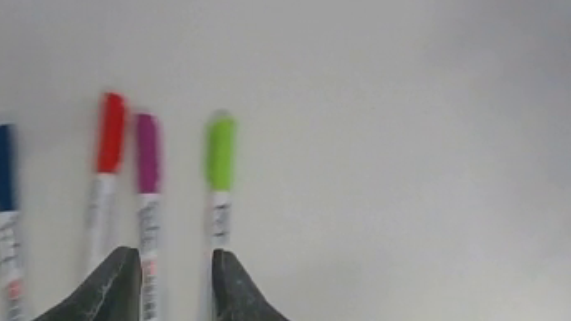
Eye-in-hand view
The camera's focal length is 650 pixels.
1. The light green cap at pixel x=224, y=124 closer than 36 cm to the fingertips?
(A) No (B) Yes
B
